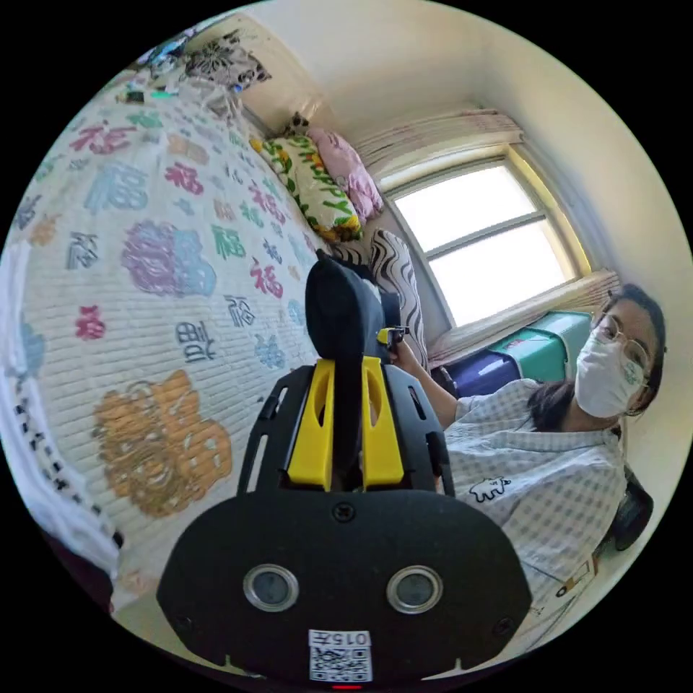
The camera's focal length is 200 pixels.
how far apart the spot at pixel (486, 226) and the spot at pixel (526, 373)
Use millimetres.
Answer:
1615 mm
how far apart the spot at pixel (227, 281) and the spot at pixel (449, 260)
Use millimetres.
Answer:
1995 mm
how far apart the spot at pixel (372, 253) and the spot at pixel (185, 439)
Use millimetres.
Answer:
1445 mm
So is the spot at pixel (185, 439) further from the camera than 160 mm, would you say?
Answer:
yes
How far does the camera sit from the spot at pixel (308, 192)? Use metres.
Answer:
1.091 m
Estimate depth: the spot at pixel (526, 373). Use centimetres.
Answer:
87.6 cm
